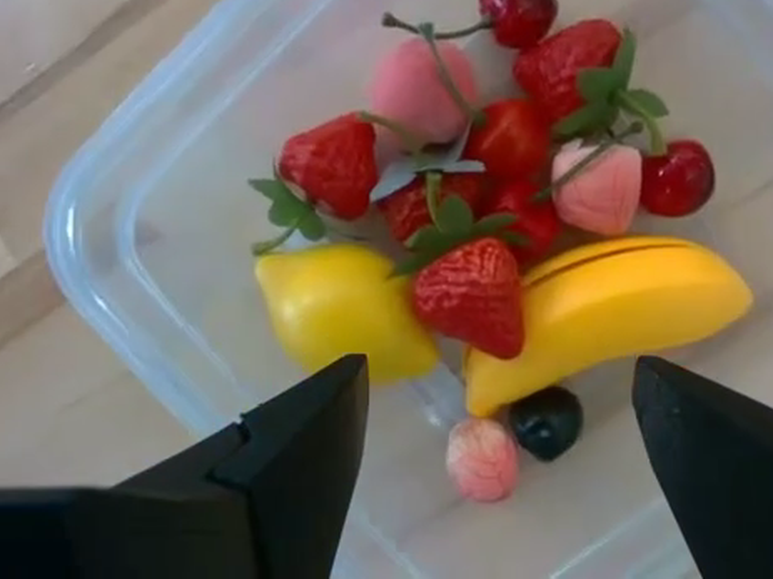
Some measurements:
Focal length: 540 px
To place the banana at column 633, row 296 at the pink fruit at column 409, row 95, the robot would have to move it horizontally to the left in the image.
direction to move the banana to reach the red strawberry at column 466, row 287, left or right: left
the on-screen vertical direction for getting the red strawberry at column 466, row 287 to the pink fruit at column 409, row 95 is up
